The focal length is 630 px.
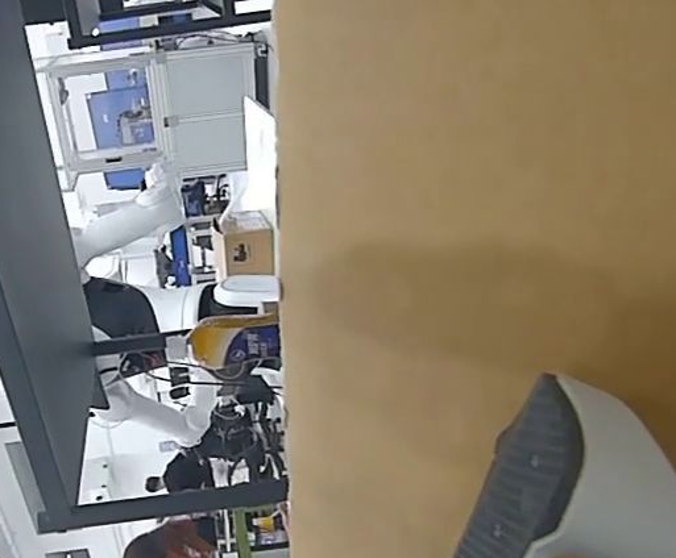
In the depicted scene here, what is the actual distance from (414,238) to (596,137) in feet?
0.113

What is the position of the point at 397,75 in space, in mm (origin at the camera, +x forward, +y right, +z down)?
(119, 9, -35)

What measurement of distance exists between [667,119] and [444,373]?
0.058m

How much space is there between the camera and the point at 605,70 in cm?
10.8

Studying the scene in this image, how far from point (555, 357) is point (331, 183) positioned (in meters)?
0.053

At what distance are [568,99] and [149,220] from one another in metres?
1.498

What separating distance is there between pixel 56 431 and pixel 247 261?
125.6 centimetres

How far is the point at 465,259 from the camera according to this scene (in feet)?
0.405

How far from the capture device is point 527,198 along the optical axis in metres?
0.117

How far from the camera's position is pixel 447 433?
13.4 cm

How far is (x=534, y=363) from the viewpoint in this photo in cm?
12.4

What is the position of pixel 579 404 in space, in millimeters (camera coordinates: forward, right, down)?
(92, 33, 18)

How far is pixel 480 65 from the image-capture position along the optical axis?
0.114 metres

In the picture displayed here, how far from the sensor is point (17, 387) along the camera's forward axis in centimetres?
50.0

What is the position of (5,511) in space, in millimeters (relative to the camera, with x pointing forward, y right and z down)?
(4944, -2882, 2038)

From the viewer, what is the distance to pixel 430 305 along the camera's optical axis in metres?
0.129

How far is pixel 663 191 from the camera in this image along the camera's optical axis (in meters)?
0.110

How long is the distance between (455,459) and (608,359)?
0.037 metres
